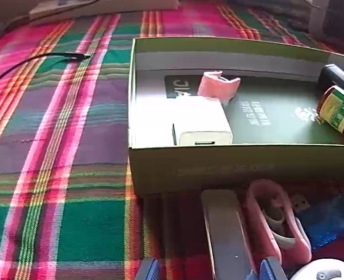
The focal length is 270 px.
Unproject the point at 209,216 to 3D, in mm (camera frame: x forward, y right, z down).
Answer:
(133, 19, 38)

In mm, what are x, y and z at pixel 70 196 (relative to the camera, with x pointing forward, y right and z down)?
(151, -61, 31)

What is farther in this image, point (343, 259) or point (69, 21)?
point (69, 21)

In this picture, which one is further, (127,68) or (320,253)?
(127,68)

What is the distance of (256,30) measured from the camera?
37.1cm

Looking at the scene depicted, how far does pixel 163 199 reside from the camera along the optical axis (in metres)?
0.15

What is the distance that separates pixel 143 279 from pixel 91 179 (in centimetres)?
8.1

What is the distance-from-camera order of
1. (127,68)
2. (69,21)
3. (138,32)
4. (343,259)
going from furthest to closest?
(69,21)
(138,32)
(127,68)
(343,259)

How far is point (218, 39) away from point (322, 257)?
201mm

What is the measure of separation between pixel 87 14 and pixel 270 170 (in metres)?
0.41

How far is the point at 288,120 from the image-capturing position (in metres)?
0.21

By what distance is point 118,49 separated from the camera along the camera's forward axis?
29.5cm

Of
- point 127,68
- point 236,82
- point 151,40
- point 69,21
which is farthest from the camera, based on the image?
point 69,21

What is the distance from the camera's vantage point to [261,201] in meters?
0.14

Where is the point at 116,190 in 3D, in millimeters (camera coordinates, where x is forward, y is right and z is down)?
(155, -33, 28)

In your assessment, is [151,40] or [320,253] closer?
[320,253]

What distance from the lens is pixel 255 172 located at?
14.4 cm

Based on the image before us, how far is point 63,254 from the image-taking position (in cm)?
12.5

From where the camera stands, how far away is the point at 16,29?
404 millimetres

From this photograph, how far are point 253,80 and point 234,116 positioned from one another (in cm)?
6.7

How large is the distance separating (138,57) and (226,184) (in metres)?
0.15

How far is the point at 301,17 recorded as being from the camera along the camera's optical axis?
0.47 metres

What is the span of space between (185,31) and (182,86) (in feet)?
0.47
